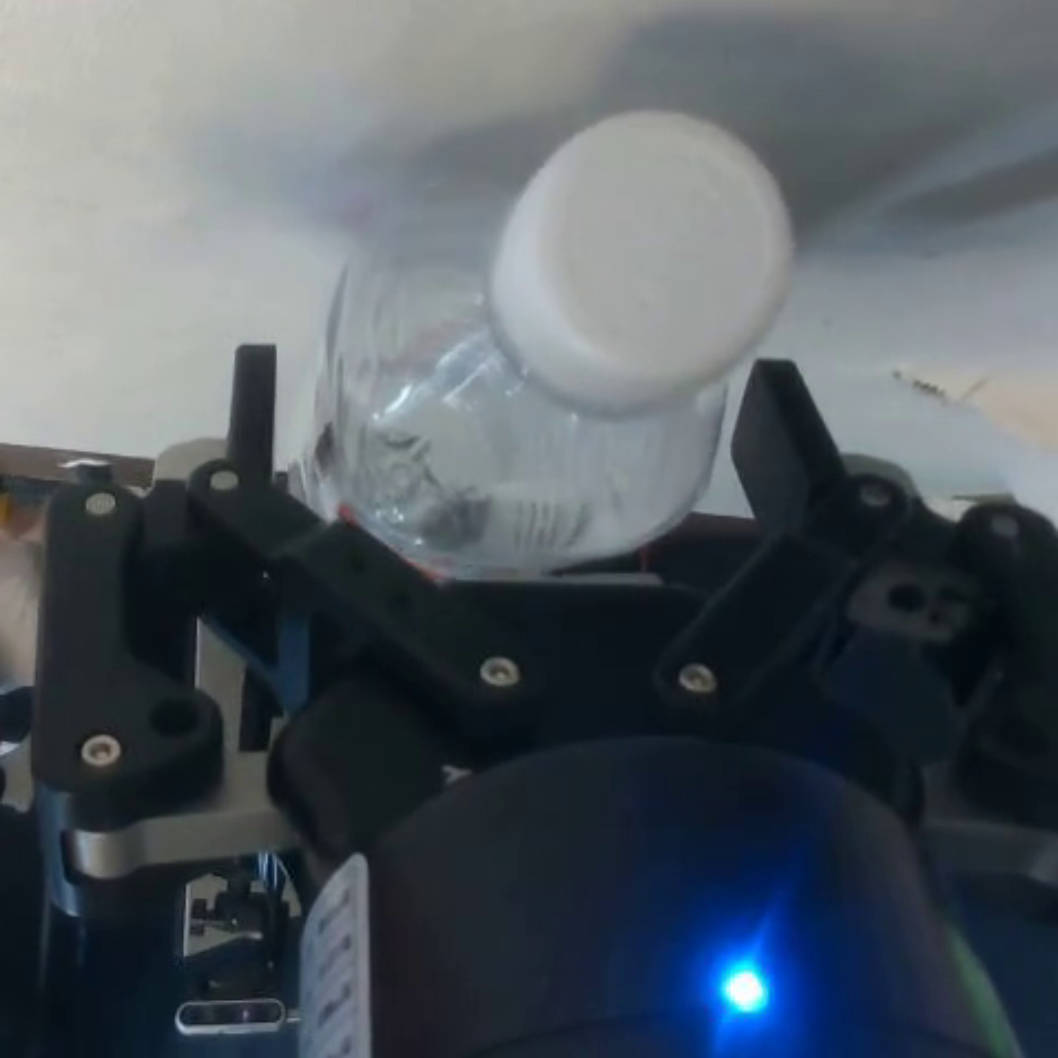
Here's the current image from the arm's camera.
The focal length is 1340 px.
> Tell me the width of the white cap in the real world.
3.4 centimetres
